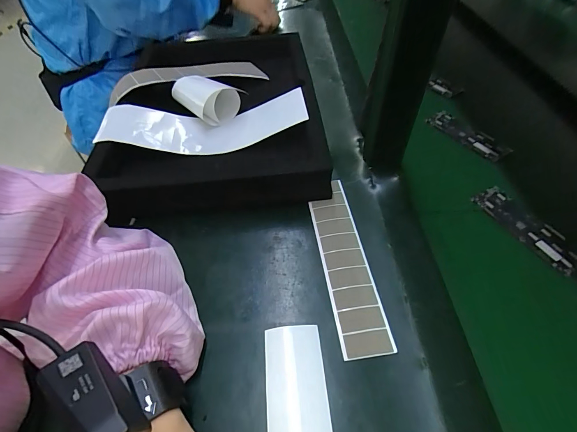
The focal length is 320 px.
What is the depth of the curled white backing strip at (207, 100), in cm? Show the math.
Edges: (172, 88), (238, 112)
Physical span ≈ 11.1 cm
Apparent span = √((238 - 172)² + (112 - 88)²) = 70 px
Distance from the camera = focal length · physical span / apparent span = 320 · 11.1 / 70 = 50.7 cm
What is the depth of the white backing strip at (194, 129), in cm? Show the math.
Edges: (93, 139), (308, 117)
Physical span ≈ 31.5 cm
Apparent span = √((308 - 93)² + (139 - 117)²) = 216 px
Distance from the camera = focal length · physical span / apparent span = 320 · 31.5 / 216 = 46.7 cm
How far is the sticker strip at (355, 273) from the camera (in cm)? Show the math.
Edges: (332, 181), (390, 354)
Physical span ≈ 19.4 cm
Apparent span = √((390 - 332)² + (354 - 181)²) = 182 px
Distance from the camera = focal length · physical span / apparent span = 320 · 19.4 / 182 = 34.1 cm
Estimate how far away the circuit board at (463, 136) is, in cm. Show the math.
Edges: (434, 115), (503, 156)
Physical span ≈ 11.7 cm
Apparent span = √((503 - 434)² + (156 - 115)²) = 80 px
Distance from the camera = focal length · physical span / apparent span = 320 · 11.7 / 80 = 46.8 cm
